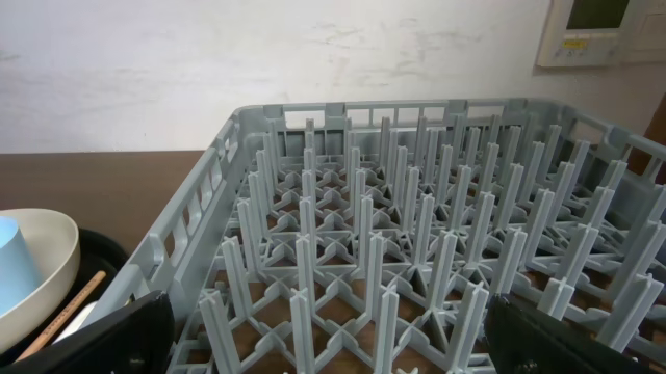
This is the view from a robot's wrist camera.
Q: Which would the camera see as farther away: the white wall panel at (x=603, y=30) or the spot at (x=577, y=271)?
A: The white wall panel at (x=603, y=30).
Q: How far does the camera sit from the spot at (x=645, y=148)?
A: 0.356 m.
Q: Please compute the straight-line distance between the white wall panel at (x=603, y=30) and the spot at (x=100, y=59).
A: 0.825 m.
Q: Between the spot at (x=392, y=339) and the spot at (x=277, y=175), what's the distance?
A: 0.324 m.
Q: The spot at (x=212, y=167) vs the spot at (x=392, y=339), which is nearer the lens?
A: The spot at (x=392, y=339).
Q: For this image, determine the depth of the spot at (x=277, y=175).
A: 0.492 m.
